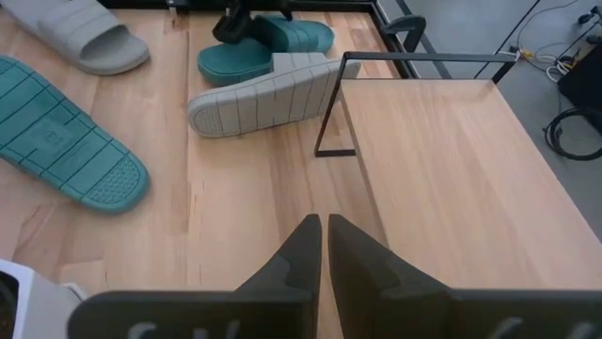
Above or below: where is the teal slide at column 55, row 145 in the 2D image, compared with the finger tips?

above

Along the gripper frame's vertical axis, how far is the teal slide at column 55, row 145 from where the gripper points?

down 40 mm

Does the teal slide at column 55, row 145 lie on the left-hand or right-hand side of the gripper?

left

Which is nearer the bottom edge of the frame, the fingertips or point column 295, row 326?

point column 295, row 326

